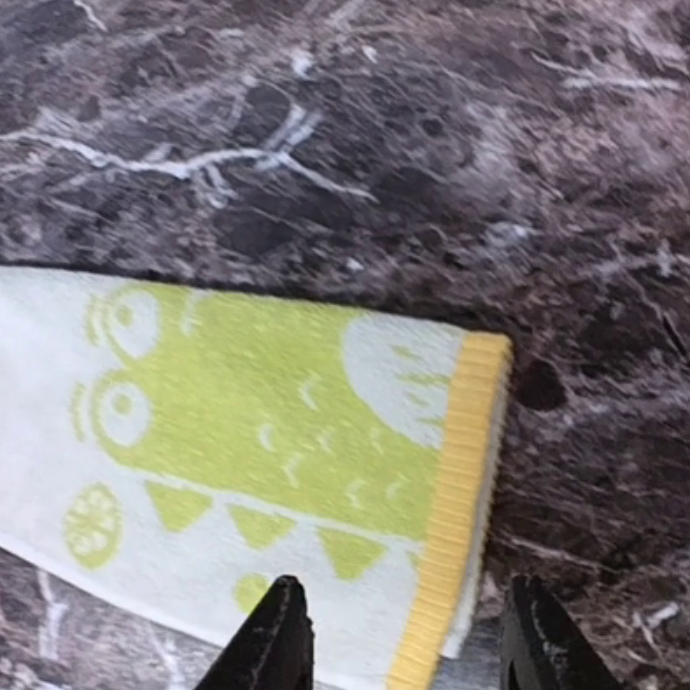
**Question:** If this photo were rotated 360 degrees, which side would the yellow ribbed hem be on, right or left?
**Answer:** right

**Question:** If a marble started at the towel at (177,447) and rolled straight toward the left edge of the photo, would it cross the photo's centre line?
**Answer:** no

